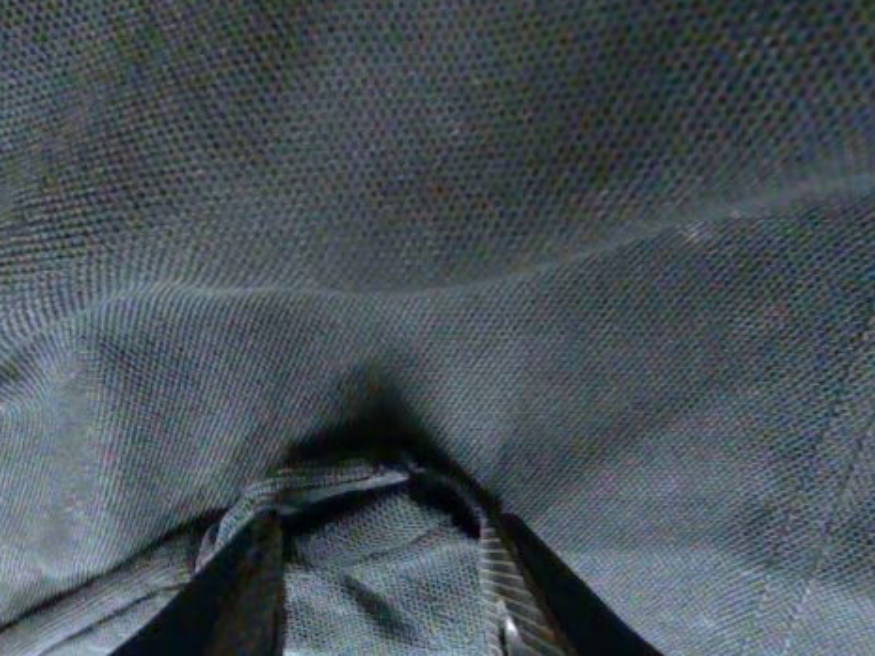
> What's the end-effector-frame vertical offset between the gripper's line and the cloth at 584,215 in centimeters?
5.1 cm up in the wrist view.
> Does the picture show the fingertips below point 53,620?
No.
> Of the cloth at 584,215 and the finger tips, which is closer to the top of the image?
The cloth at 584,215 is closer to the top edge than the finger tips.
